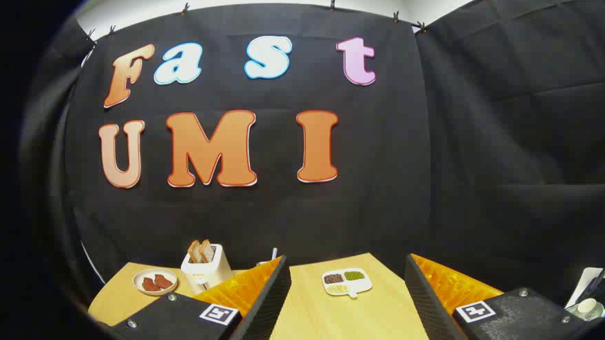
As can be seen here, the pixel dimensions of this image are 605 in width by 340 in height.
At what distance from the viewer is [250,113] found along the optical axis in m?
0.806

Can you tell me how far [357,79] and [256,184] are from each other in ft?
2.132

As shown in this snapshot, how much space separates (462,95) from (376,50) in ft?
1.585

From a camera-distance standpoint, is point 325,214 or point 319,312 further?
point 325,214

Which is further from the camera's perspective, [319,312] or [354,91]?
[354,91]

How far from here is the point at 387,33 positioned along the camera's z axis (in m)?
0.925

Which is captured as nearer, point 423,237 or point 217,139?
point 217,139

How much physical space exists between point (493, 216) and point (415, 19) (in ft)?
4.911

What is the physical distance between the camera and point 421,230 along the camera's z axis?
941mm

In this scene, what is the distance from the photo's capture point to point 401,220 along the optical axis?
3.015 ft

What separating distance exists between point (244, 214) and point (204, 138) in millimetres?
348

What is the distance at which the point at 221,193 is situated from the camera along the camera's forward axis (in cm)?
79.4

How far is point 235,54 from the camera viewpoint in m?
0.804

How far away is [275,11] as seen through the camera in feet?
2.701

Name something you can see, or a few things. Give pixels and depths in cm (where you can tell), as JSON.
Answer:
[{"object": "thin white stick", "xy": [275, 253]}, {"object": "white toaster", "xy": [206, 266], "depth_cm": 54.0}]

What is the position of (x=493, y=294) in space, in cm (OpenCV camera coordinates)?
(8.4, 7.0, 6.2)

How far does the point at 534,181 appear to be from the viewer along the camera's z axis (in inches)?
18.62

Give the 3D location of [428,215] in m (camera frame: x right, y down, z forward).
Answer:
(0.594, 0.259, 0.946)
